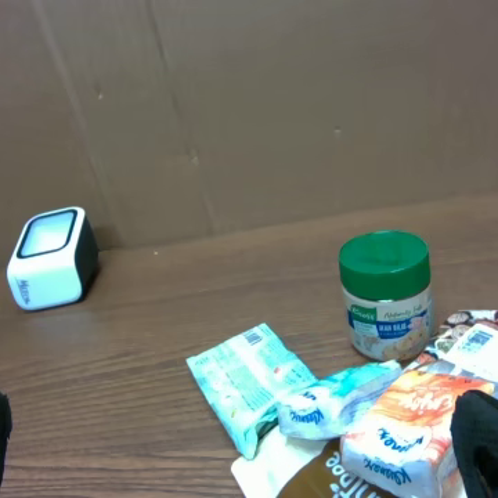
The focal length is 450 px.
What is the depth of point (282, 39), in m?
0.528
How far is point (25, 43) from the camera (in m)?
0.573
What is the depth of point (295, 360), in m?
0.335
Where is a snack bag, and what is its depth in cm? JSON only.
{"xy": [399, 454], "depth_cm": 20.6}
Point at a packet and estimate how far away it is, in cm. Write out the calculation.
Location: (248, 371)
Opposite edges: (215, 411), (298, 359)
Apparent size = sqrt((298 - 215)^2 + (411 - 359)^2) = 98 px
Real size ≈ 7.1 cm
Depth = focal length * real size / apparent size = 450 * 7.1 / 98 = 32.6 cm
